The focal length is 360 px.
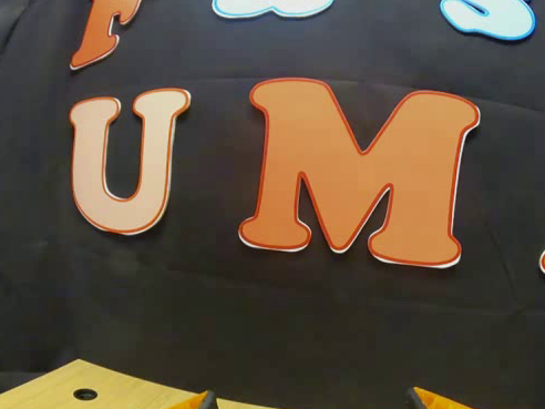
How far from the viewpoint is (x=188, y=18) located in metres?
0.612

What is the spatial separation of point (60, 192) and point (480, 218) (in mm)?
856

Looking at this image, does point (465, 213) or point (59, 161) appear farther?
point (59, 161)

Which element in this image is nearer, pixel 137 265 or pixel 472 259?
pixel 472 259

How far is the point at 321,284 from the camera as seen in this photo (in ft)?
1.879

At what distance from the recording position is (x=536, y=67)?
1.501ft

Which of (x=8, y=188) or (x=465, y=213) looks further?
(x=8, y=188)

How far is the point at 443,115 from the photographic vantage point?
1.644 feet

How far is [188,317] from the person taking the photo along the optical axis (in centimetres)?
65.1

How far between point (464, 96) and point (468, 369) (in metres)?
0.547

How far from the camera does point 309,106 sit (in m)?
0.552

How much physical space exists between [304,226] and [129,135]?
1.313 feet

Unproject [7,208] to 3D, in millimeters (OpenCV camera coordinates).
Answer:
(-703, -13, 748)

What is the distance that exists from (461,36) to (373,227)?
0.418 metres

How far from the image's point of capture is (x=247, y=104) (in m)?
0.582

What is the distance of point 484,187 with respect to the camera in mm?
492

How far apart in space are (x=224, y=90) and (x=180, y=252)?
0.339m

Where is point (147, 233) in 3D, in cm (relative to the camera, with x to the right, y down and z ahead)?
(-24.2, 5.8, 65.6)

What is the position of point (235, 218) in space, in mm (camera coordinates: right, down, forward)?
(-63, 27, 601)

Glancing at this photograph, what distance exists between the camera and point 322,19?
54.8 centimetres

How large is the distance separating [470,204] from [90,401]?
2.837ft
